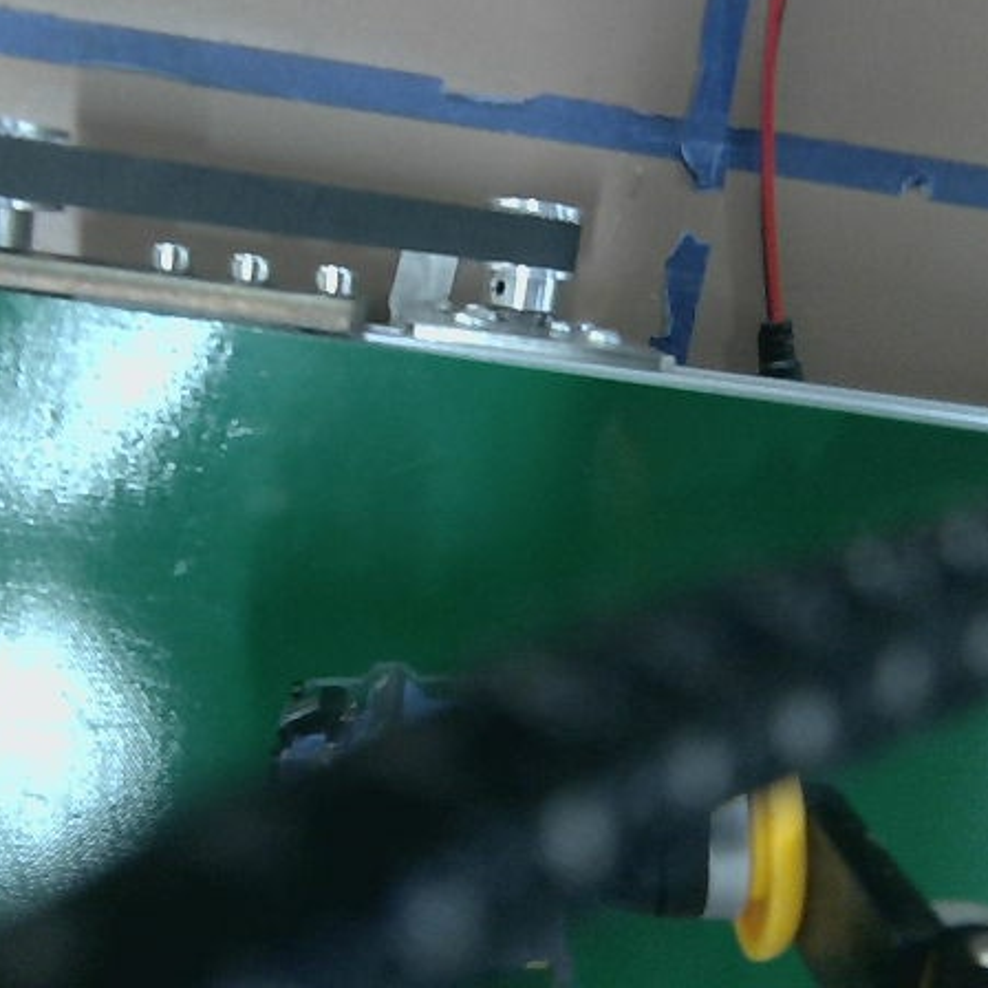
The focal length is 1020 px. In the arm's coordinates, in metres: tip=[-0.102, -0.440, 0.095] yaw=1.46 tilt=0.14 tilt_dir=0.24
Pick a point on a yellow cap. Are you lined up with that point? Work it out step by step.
Yellow cap: at (770, 922)
Spot straight below the gripper: (523, 828)
Gap right in the image ≈ 0.033 m
Gap up in the image ≈ -0.003 m
Image right, in the arm's axes = (cos(yaw), sin(yaw)) = (cos(1.46), sin(1.46)) = (0.111, 0.994)
Image up, in the arm's axes = (-sin(yaw), cos(yaw)) = (-0.994, 0.111)
Move = gap right × image right + gap up × image up = 0.033 × (0.111, 0.994) + (-0.003) × (-0.994, 0.111) = (0.007, 0.032) m
New position = tip + move = (-0.102, -0.440) + (0.007, 0.032) = (-0.095, -0.408) m
Distance to move = √(0.007² + 0.032²) = 0.033 m
Lined up (within 0.02 m)? 0.033 ≥ 0.02, so no
